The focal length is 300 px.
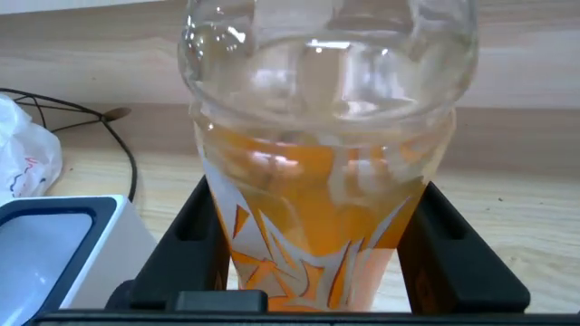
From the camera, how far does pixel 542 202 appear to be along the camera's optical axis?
24.4 centimetres

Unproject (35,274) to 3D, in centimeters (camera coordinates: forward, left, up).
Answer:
(18.9, 16.3, -7.2)

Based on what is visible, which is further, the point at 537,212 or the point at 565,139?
the point at 565,139

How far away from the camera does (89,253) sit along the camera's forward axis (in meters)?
0.162

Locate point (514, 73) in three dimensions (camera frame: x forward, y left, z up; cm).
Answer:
(33.6, -25.9, 10.3)

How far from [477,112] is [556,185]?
0.127m

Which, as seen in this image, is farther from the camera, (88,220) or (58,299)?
(88,220)

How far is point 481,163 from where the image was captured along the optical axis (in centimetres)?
28.9

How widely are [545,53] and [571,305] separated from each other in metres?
0.270

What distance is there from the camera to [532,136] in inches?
12.29

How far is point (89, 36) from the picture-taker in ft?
1.426

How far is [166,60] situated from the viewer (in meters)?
0.421

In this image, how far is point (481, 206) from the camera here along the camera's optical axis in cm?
24.9

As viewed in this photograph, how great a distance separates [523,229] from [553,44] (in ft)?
0.730

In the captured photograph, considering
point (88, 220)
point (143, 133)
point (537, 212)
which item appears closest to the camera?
point (88, 220)

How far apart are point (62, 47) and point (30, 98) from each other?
127 millimetres

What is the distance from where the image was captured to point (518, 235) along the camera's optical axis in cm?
22.3
